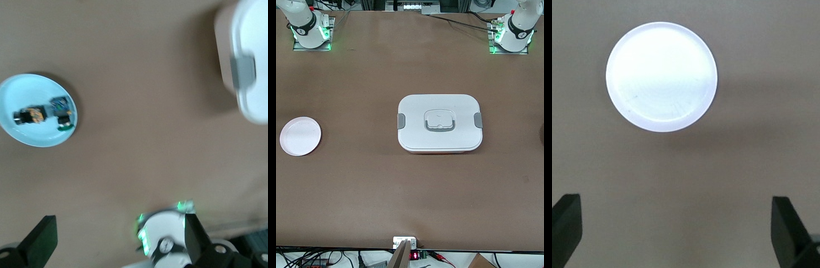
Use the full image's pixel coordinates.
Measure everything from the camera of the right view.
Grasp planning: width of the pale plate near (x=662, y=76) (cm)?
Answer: 18.7 cm.
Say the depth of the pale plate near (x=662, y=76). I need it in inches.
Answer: 21.9 in.
